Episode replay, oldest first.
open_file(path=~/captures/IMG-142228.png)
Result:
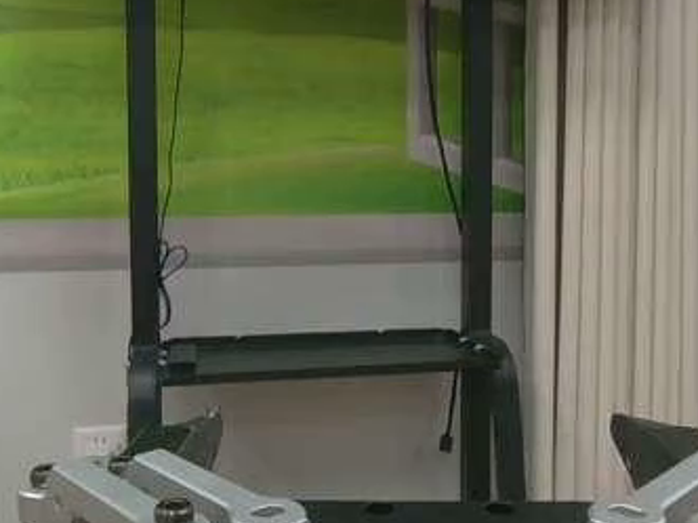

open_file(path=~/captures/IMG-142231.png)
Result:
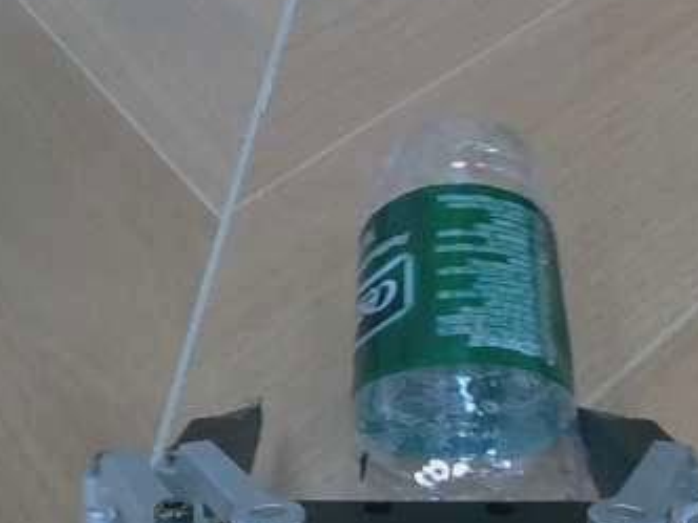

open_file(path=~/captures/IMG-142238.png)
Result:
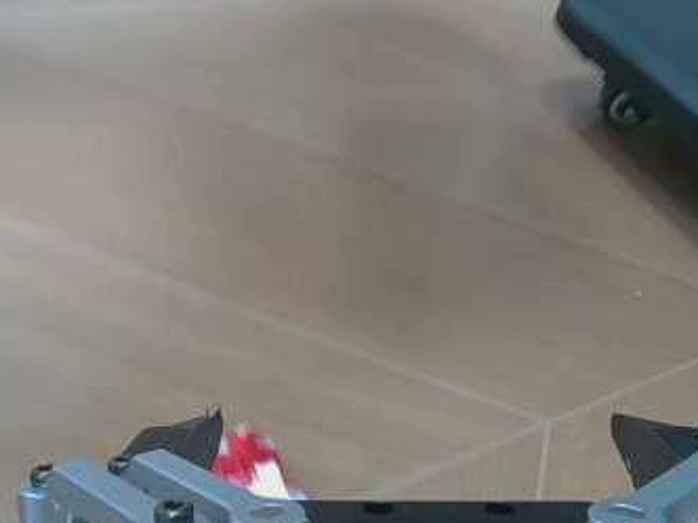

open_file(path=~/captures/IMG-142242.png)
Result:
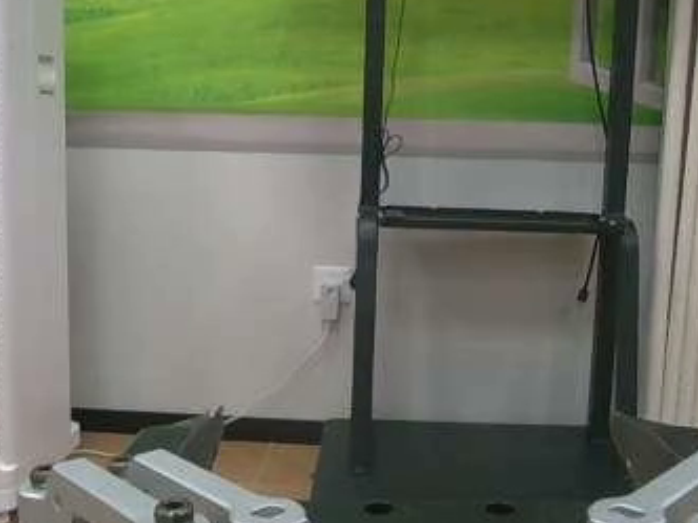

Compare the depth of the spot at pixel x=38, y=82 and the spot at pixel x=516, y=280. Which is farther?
spot at pixel x=516, y=280
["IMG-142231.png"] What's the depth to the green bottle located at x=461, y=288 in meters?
0.21
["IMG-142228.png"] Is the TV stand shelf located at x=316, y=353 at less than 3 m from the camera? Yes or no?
Yes
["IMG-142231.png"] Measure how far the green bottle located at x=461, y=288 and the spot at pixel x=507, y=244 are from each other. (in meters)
0.02
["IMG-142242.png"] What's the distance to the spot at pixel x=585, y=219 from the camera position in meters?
1.70
